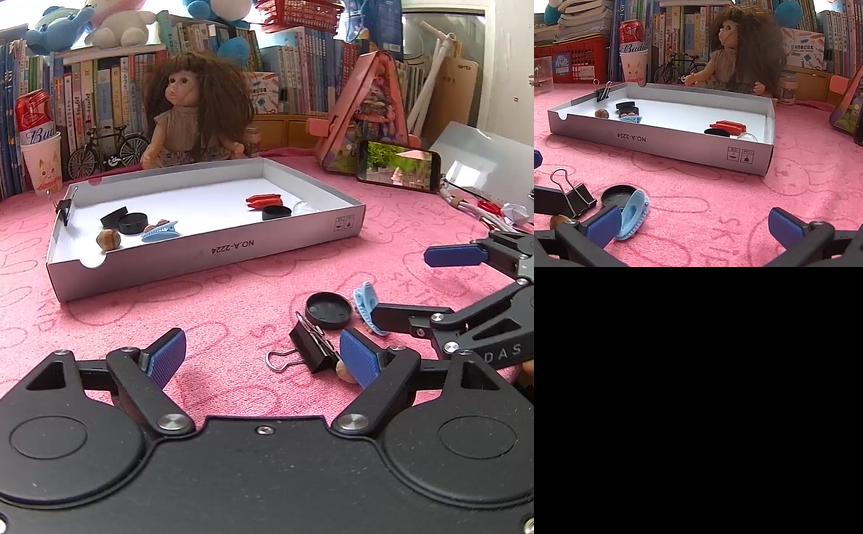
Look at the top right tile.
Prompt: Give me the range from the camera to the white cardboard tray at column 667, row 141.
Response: 0.249 meters.

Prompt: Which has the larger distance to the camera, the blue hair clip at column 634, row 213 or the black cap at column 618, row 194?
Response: The black cap.

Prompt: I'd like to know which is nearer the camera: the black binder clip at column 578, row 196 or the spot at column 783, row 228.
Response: The spot at column 783, row 228.

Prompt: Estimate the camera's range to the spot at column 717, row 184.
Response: 0.218 meters.

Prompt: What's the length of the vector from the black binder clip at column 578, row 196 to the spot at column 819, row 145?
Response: 0.318 meters.

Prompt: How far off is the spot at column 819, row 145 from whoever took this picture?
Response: 0.322 meters.

